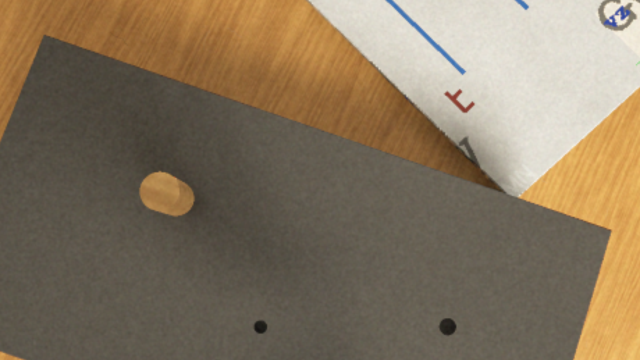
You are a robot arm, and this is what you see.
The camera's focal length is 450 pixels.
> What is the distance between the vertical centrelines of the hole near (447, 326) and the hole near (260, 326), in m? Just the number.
0.059
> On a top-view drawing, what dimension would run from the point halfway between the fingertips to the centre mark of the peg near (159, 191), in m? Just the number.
0.072
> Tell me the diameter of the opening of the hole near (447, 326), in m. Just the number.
0.005
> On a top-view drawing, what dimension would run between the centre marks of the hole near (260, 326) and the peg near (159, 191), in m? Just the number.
0.048
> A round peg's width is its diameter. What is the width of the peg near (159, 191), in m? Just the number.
0.011
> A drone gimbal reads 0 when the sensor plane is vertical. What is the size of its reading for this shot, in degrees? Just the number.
80
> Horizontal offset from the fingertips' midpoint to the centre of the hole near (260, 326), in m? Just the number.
0.024
